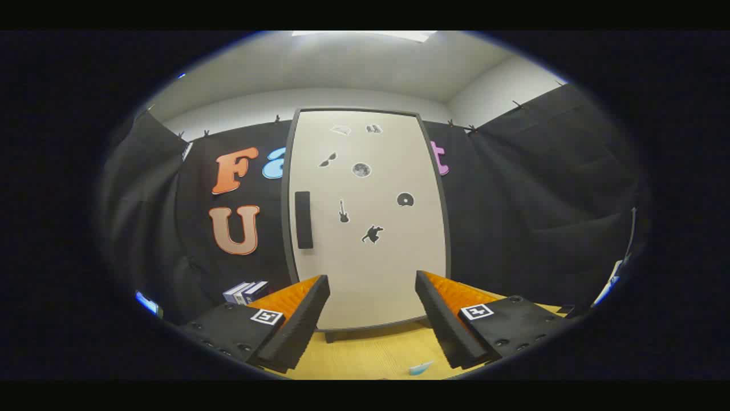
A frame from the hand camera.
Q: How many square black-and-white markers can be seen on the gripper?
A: Two
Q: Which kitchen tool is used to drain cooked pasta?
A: A colander
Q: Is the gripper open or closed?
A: Open
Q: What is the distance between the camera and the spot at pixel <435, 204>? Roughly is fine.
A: 46 cm
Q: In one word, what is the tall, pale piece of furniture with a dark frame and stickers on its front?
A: Cabinet
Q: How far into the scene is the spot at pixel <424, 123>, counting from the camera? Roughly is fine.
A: 113 cm
